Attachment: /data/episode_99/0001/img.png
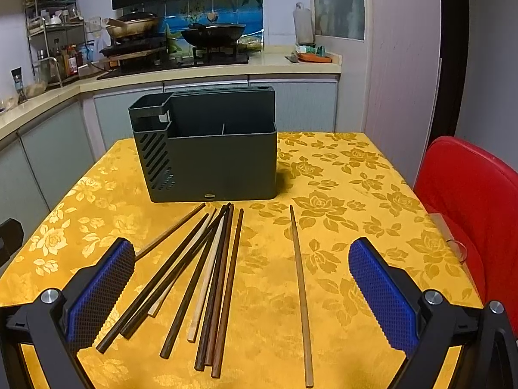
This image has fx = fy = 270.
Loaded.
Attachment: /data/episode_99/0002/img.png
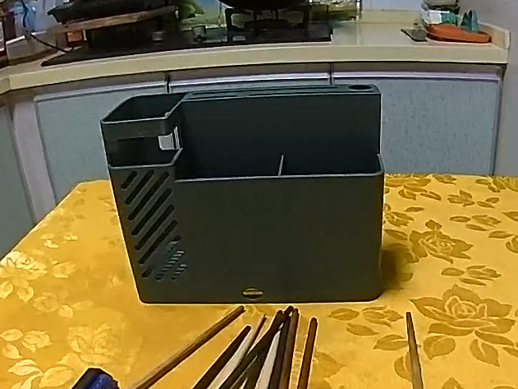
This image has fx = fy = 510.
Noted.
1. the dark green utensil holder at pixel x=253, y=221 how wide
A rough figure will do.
8 inches
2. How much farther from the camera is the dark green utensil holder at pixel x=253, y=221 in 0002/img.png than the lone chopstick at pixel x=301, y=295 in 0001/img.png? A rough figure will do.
5 inches
